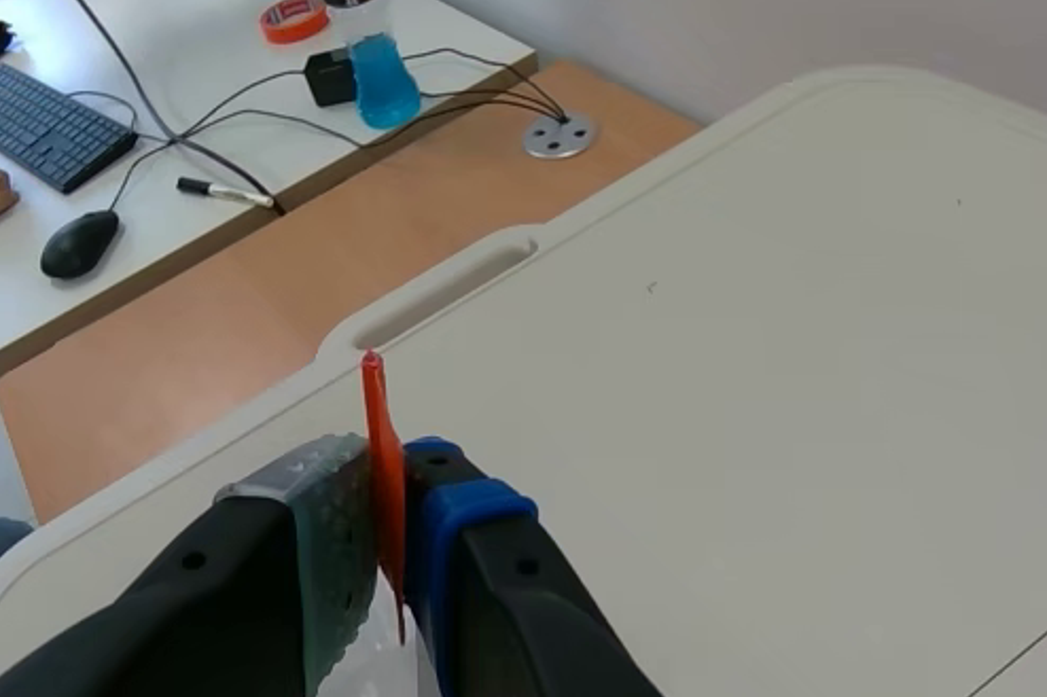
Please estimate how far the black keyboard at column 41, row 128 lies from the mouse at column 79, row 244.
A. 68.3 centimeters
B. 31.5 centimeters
B. 31.5 centimeters
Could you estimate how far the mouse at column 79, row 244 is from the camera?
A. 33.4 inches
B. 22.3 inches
A. 33.4 inches
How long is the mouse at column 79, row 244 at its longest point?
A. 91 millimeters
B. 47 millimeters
A. 91 millimeters
